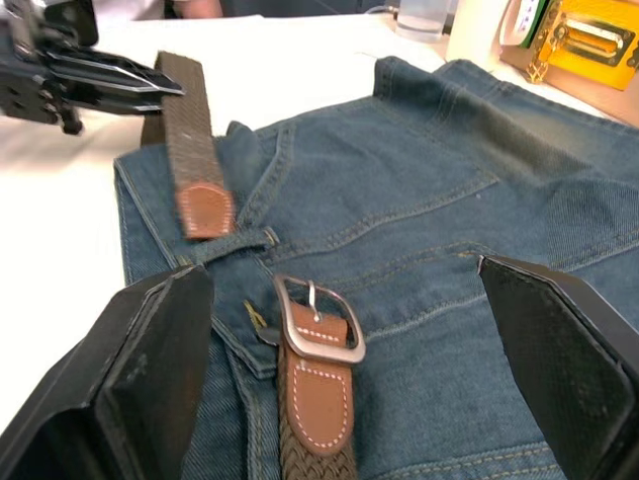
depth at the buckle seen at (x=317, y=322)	163 mm.
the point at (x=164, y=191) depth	241 mm.
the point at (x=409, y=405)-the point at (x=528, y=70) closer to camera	The point at (x=409, y=405).
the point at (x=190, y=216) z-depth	216 mm.
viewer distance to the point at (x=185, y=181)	229 mm.
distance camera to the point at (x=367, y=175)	287 mm.
